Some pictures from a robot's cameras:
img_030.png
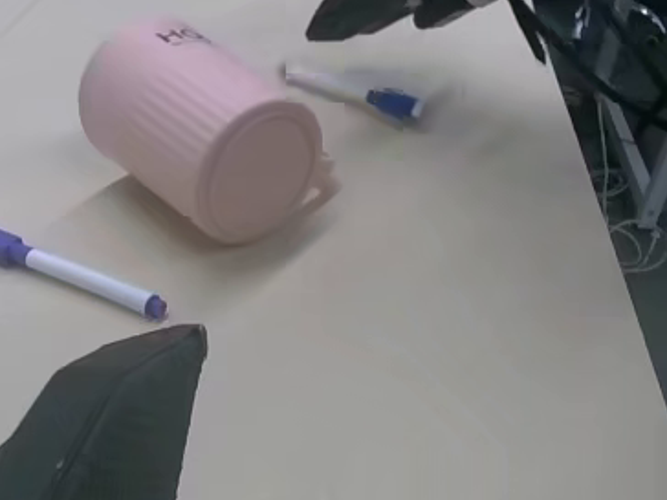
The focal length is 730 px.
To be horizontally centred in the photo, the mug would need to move right.
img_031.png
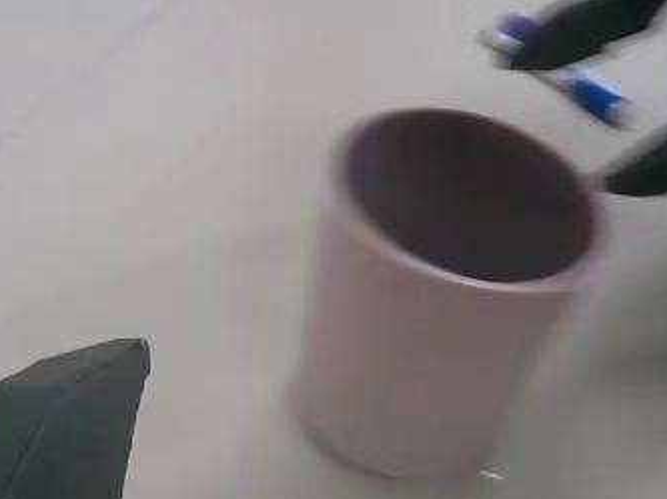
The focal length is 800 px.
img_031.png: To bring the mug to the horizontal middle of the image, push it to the left.
